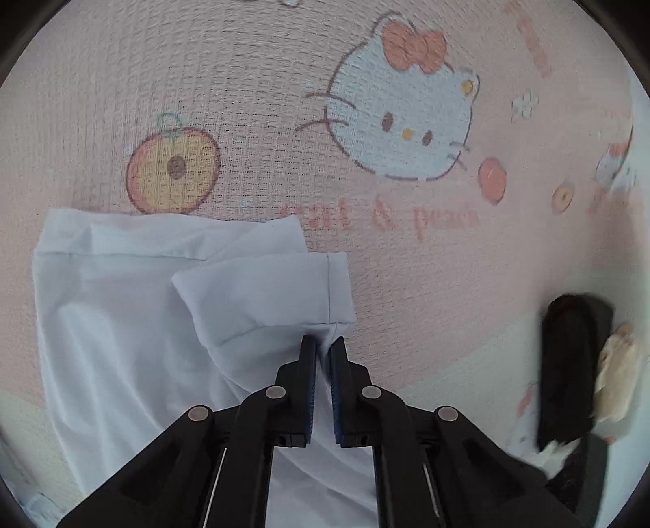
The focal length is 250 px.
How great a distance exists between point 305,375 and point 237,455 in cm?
4.3

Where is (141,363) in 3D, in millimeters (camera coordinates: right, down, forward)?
(-93, 46, 98)

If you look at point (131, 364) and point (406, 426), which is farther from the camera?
point (131, 364)

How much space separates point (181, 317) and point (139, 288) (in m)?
0.03

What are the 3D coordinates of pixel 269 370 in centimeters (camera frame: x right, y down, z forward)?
(-2.6, 4.6, 11.4)

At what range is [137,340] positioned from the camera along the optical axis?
98mm

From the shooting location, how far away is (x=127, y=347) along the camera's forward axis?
0.10 metres

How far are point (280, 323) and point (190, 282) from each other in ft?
0.15

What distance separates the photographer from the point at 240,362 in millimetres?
111

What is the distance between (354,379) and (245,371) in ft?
0.18

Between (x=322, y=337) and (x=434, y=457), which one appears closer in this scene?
(x=434, y=457)

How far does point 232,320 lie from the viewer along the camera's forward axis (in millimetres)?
110

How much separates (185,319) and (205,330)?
12 millimetres

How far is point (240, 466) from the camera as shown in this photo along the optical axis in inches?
1.70

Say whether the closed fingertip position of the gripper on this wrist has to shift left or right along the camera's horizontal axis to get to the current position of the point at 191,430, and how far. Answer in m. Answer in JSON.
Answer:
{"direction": "left", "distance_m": 0.037}

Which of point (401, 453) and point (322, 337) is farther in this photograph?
point (322, 337)

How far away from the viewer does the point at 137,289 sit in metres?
0.10

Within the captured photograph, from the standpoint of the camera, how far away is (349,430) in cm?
6.3

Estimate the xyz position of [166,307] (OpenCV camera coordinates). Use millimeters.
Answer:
(-77, 16, 105)

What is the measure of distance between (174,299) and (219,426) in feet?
0.23

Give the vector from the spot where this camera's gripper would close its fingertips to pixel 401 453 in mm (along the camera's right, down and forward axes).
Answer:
(19, 9, -83)

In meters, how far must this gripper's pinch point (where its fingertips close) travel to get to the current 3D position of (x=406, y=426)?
0.08

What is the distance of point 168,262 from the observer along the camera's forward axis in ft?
0.35

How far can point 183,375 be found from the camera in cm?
10.5
